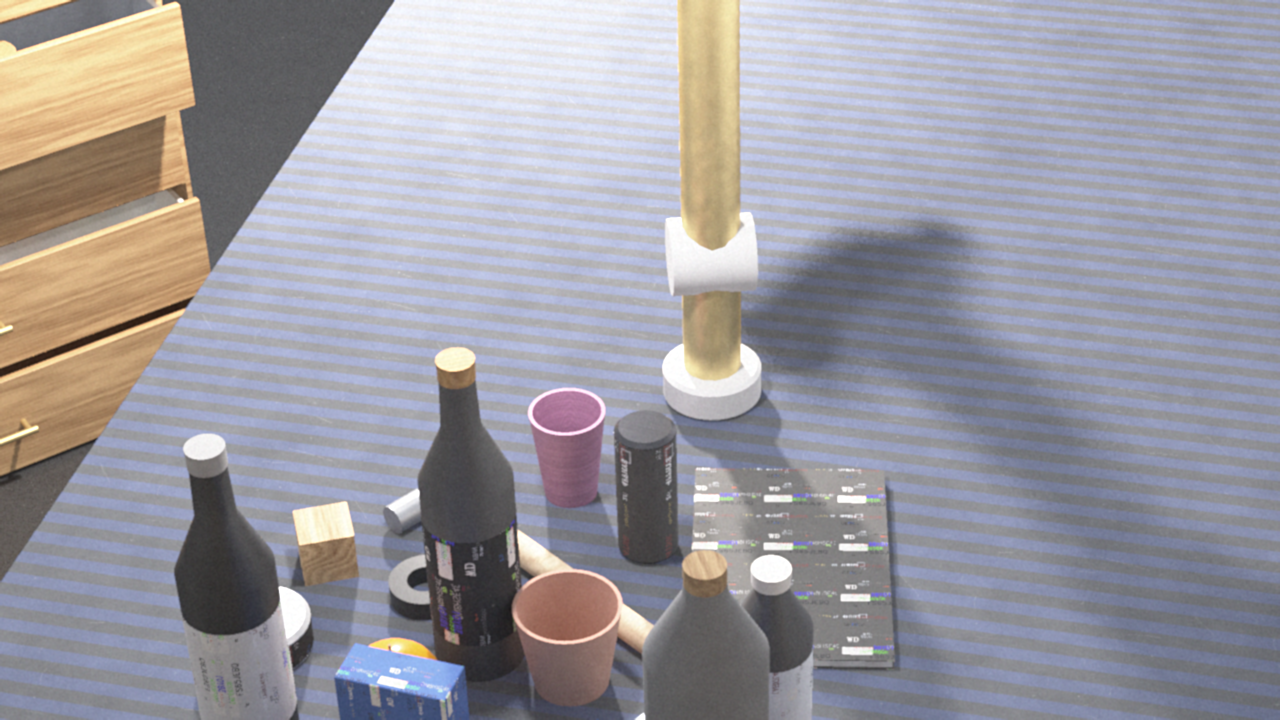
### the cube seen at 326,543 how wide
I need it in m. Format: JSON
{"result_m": 0.05}

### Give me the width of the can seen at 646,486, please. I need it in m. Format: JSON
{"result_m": 0.05}

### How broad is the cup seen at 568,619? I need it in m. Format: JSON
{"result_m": 0.08}

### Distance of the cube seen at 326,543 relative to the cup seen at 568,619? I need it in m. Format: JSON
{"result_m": 0.23}

